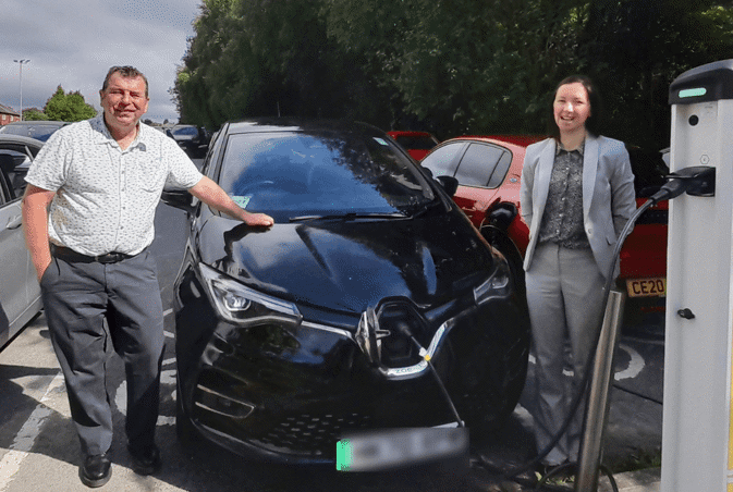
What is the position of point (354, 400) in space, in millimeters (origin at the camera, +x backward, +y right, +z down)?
(-2862, -46, 595)

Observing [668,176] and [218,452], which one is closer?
[668,176]

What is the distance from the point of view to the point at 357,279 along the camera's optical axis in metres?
3.10

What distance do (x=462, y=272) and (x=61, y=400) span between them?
2.56 metres

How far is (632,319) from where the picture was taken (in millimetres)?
4718

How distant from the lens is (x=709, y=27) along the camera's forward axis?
43.7ft

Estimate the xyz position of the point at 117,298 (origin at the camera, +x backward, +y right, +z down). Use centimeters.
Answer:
(-326, -108, 23)

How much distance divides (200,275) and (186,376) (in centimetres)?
43

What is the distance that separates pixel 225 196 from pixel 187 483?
4.32 ft

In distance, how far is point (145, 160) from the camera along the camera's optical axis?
10.7ft

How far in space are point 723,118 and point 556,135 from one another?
3.70 feet

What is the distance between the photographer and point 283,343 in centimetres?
293

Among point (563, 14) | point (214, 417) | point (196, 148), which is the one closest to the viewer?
point (214, 417)

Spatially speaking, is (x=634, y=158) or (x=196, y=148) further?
(x=196, y=148)

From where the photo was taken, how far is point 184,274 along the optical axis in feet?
11.3

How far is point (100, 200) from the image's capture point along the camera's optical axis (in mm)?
3179

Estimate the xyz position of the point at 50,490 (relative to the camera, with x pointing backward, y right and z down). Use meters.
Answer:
(-3.30, -1.39, 1.07)

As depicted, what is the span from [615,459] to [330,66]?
27.2 metres

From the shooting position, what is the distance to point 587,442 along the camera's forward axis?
259 cm

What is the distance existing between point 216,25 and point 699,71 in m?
44.8

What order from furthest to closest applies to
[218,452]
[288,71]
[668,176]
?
[288,71] → [218,452] → [668,176]

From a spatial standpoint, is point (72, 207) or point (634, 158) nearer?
point (72, 207)

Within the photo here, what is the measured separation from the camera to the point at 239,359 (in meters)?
2.97
